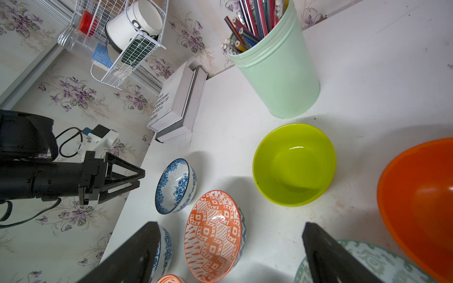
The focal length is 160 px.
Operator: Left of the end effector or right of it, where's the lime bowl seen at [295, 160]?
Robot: right
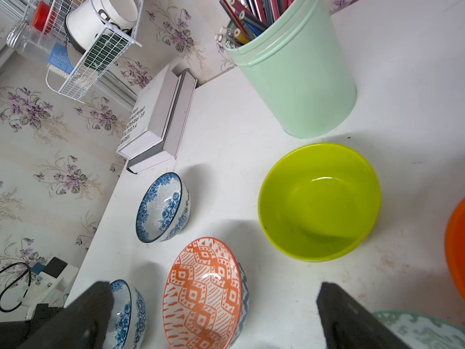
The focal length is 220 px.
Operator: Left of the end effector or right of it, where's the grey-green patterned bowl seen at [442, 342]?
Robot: right
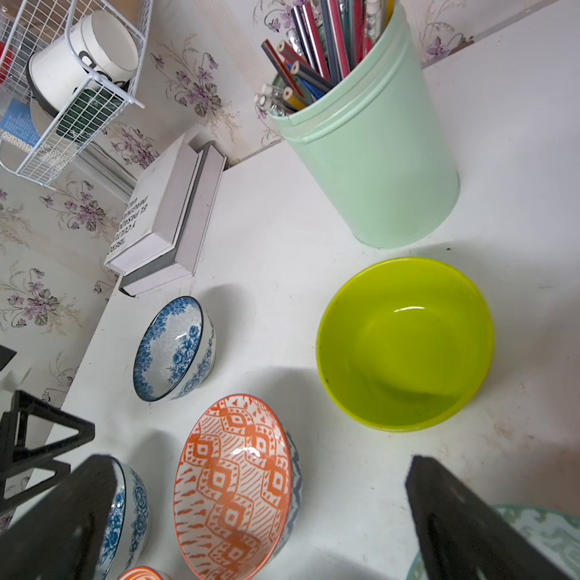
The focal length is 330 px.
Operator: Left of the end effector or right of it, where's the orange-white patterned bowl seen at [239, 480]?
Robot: left
